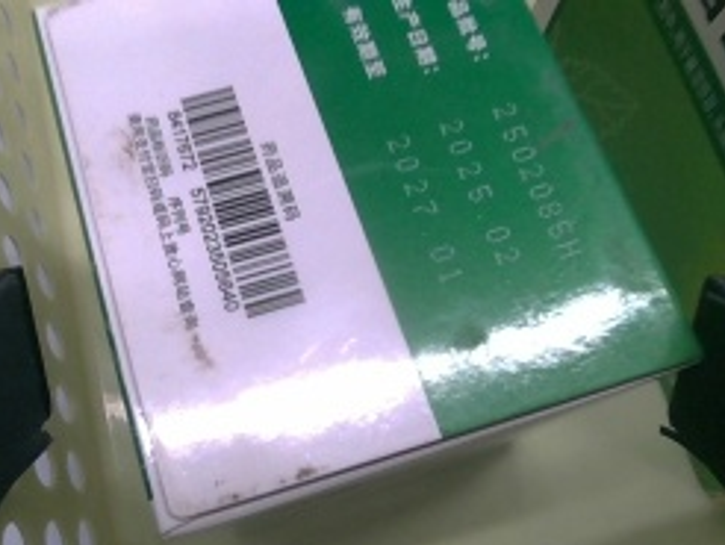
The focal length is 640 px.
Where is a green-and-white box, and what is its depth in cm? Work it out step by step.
Location: (381, 287)
Opposite edges: (99, 275), (590, 138)
Apparent span = sqrt((590 - 99)^2 + (275 - 138)^2) = 510 px
True span: about 7.4 cm
Depth = focal length * true span / apparent span = 640 * 7.4 / 510 = 9.3 cm
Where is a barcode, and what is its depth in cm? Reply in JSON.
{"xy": [260, 266], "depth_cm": 8.8}
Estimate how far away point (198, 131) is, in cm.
9.4
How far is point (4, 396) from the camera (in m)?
0.078
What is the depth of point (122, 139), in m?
0.093
